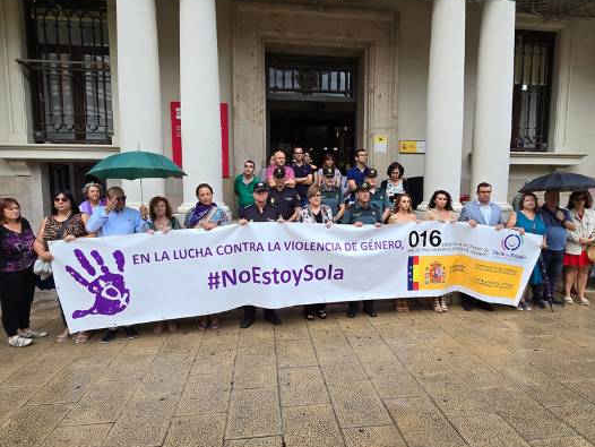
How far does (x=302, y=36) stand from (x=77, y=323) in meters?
7.01

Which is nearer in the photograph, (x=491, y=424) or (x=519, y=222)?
(x=491, y=424)

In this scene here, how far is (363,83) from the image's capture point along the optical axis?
902 cm

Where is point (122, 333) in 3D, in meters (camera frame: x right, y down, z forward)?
(-2.04, 1.28, 4.71)

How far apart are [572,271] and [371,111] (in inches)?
200

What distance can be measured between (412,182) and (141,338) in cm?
623

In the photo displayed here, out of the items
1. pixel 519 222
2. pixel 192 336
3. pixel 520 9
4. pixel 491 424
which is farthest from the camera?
pixel 520 9

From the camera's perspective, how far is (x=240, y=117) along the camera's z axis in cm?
841

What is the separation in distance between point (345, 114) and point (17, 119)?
747cm

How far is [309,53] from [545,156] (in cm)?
606

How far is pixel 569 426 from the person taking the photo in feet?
8.85

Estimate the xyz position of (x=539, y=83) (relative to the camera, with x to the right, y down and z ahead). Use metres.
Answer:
(6.05, -3.51, 9.72)

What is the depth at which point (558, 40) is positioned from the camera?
9.43 metres

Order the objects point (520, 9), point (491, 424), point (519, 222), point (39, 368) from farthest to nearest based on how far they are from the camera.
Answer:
point (520, 9)
point (519, 222)
point (39, 368)
point (491, 424)

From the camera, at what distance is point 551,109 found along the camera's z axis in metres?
9.63

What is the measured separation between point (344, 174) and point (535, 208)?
4.10m

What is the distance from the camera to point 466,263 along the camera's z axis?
5302mm

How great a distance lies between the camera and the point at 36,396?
3274 mm

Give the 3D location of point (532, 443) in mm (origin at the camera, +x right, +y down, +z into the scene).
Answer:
(1509, 1407, 2521)

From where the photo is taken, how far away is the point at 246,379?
3.47m

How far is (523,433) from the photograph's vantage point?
2620 mm

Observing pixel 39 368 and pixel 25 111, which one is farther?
pixel 25 111

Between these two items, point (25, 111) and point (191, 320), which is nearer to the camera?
point (191, 320)
